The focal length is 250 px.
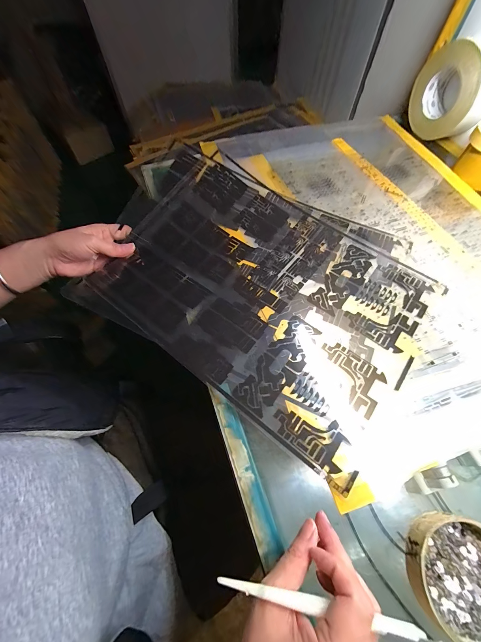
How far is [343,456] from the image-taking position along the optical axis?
24.4 cm

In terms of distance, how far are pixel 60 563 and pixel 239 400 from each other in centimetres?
18.5

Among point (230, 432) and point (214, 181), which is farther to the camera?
point (214, 181)

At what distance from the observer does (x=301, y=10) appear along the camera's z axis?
94.7 centimetres

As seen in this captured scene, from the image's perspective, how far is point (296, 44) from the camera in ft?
3.439

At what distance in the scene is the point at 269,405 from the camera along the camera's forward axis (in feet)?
0.883

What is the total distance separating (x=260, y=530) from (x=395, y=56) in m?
1.021

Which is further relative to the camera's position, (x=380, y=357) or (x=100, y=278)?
(x=100, y=278)

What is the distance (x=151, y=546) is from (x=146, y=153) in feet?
3.843

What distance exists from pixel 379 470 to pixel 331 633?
0.413 ft

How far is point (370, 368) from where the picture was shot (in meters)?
0.288

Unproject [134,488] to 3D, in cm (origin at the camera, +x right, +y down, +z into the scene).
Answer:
(-15.3, 24.2, 36.1)

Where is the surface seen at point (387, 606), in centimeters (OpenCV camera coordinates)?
(19.2, 37.4, 32.7)

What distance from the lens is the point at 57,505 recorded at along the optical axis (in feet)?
0.653

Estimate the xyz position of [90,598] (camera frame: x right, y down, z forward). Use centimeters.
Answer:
(-11.9, 21.9, 19.7)

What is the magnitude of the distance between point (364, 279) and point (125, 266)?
1.164 feet

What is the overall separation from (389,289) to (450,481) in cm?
27.0

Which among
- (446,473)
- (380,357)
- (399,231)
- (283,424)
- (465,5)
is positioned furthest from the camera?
(465,5)

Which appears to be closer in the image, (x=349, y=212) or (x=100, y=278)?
(x=100, y=278)

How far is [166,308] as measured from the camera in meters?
0.340

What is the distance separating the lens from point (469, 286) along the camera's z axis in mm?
352

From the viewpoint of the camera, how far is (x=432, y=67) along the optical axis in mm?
487

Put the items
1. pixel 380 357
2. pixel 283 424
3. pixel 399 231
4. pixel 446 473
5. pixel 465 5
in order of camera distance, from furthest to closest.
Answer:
pixel 465 5
pixel 399 231
pixel 446 473
pixel 380 357
pixel 283 424
